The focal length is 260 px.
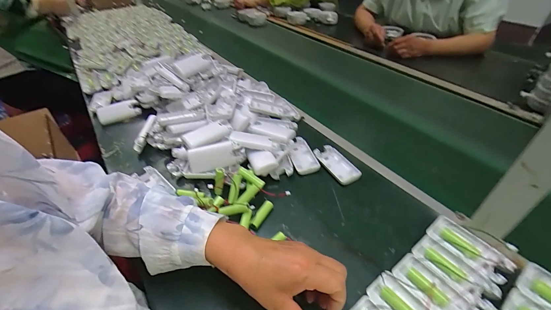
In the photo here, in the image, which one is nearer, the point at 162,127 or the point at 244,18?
the point at 162,127

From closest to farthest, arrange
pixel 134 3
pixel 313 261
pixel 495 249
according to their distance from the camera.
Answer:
1. pixel 313 261
2. pixel 495 249
3. pixel 134 3

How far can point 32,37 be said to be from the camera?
997mm

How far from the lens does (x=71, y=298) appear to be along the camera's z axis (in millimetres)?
216

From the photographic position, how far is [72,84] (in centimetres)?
108.7

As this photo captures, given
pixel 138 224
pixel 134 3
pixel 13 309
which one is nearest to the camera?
pixel 13 309

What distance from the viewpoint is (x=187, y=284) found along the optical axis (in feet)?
1.118

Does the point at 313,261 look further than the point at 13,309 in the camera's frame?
Yes

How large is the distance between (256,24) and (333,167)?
871 mm

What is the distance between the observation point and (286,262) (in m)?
0.274

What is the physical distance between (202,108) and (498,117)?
0.680m

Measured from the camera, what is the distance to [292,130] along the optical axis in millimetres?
527

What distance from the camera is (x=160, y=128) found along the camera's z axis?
534 millimetres

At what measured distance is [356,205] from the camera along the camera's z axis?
0.433 metres

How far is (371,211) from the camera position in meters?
0.422

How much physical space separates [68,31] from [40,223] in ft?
3.909

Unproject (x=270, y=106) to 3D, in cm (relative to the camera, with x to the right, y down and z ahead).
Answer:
(-1.2, -11.5, 60.5)

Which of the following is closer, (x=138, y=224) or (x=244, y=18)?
(x=138, y=224)

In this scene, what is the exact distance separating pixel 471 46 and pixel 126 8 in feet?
4.667

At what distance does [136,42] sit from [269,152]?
0.751 meters

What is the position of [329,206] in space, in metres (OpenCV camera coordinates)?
(0.090, 0.086, 0.431)

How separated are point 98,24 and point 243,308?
1.271 metres

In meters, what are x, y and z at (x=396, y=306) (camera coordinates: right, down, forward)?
(0.145, 0.181, 0.308)
